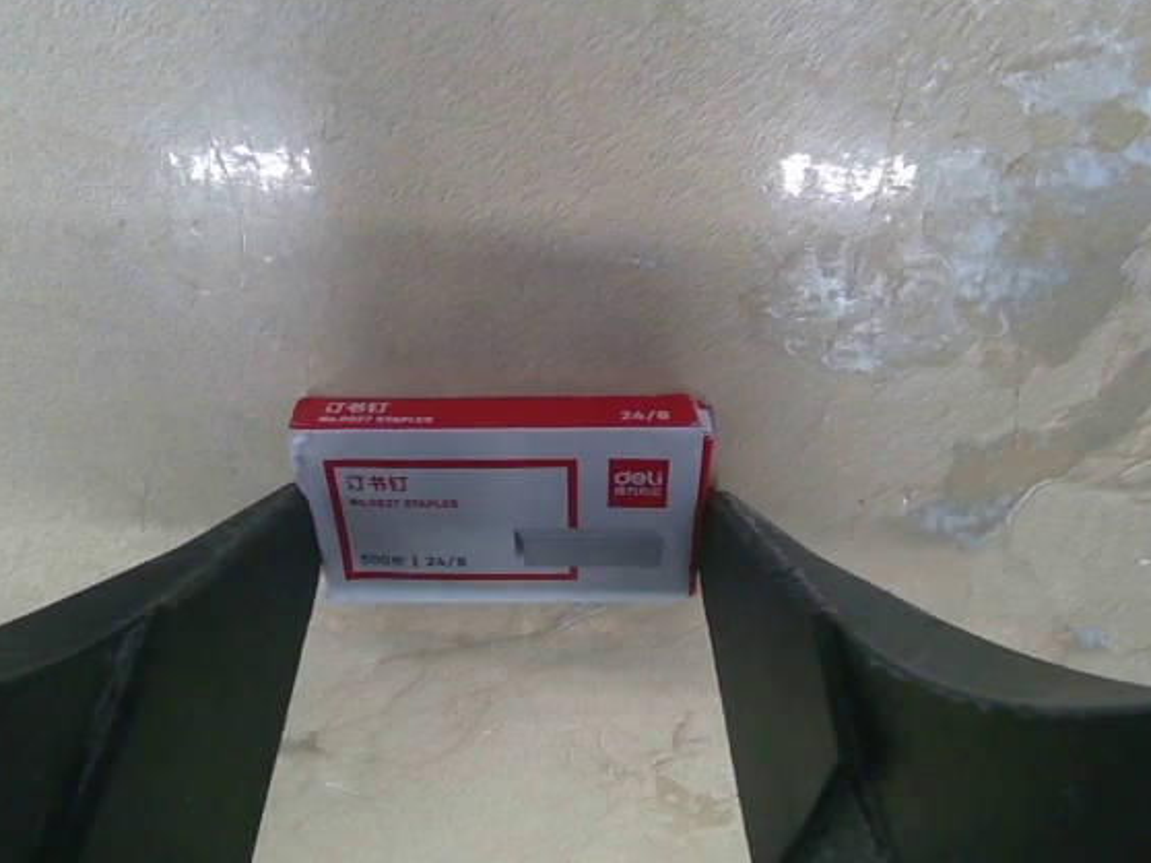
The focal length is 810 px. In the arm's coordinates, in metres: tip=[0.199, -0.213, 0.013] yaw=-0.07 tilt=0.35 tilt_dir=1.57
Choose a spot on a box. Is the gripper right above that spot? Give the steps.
Box: pixel (547, 496)
Spot straight below the gripper: (509, 506)
Error right in the image ≈ 0.006 m
Error up in the image ≈ 0.008 m
Image right, in the arm's axes = (cos(yaw), sin(yaw)) = (cos(-0.07), sin(-0.07)) = (0.998, -0.070)
Image up, in the arm's axes = (-sin(yaw), cos(yaw)) = (0.070, 0.998)
Move = error right × image right + error up × image up = 0.006 × (0.998, -0.070) + 0.008 × (0.070, 0.998) = (0.007, 0.008) m
Target = tip + move = (0.199, -0.213) + (0.007, 0.008) = (0.206, -0.205) m
Distance to move = √(0.007² + 0.008²) = 0.011 m
Lined up (within 0.02 m)? 0.011 < 0.02, so yes
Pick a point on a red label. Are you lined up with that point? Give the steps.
Red label: pixel (638, 482)
Spot straight below the gripper: (509, 506)
Error right in the image ≈ 0.022 m
Error up in the image ≈ 0.012 m
Image right, in the arm's axes = (cos(yaw), sin(yaw)) = (cos(-0.07), sin(-0.07)) = (0.998, -0.070)
Image up, in the arm's axes = (-sin(yaw), cos(yaw)) = (0.070, 0.998)
Move = error right × image right + error up × image up = 0.022 × (0.998, -0.070) + 0.012 × (0.070, 0.998) = (0.023, 0.010) m
Target = tip + move = (0.199, -0.213) + (0.023, 0.010) = (0.222, -0.203) m
Distance to move = √(0.023² + 0.010²) = 0.025 m
Lined up (within 0.02 m)? 0.025 ≥ 0.02, so no
